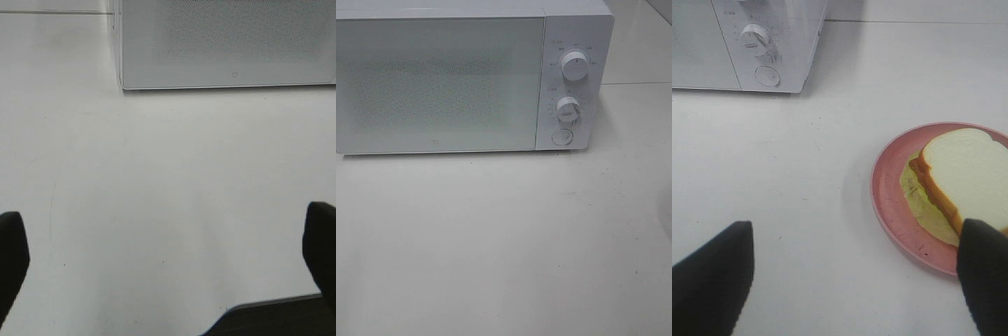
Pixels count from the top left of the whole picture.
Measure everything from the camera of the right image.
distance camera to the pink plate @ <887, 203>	40.2cm
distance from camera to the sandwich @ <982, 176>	36.7cm
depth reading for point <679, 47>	48.9cm
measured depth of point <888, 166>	42.8cm
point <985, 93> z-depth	53.1cm
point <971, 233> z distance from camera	10.8cm
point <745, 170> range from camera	46.2cm
